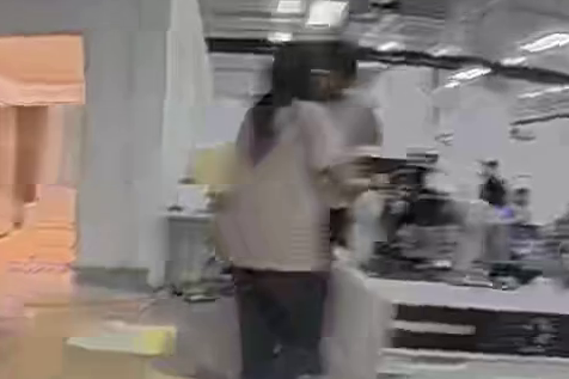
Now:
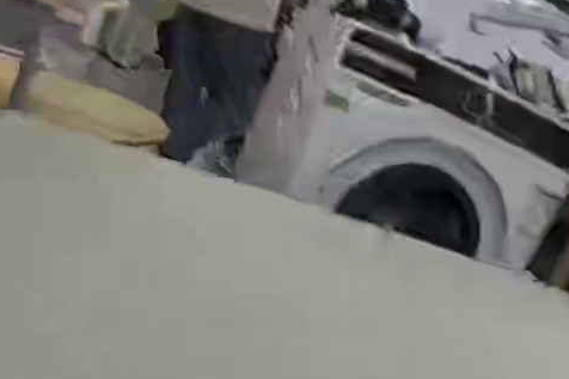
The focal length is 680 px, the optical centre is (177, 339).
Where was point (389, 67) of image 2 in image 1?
[440, 331]
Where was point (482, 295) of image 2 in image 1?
out of view
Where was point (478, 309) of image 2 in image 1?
out of view
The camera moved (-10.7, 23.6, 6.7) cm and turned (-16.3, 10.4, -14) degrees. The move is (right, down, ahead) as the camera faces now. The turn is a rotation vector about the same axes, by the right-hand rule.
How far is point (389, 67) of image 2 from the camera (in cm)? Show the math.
In image 1: (440, 331)
Lens distortion: too large to triangulate
Depth ~ 116.9 cm
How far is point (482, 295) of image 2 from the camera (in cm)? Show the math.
In image 1: out of view, so can't triangulate
Depth ~ 86.4 cm
